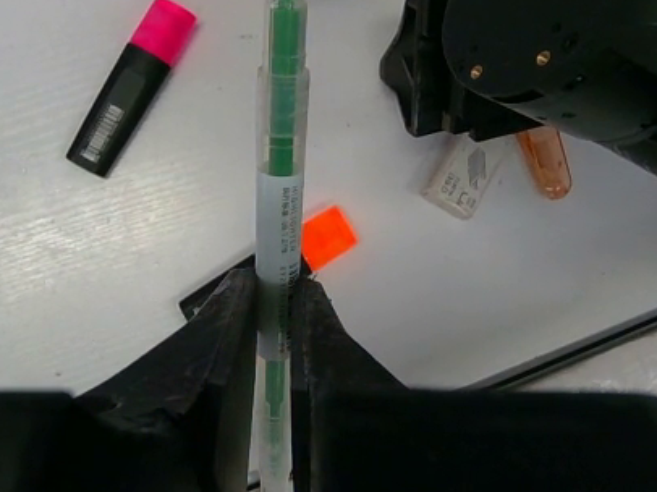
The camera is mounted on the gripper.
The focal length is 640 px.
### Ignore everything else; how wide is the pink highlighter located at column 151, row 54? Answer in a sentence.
That'd be about 0.026 m.

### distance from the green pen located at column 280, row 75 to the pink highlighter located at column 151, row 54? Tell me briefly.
approx 0.250 m

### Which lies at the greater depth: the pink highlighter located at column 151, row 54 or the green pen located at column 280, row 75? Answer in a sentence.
That's the pink highlighter.

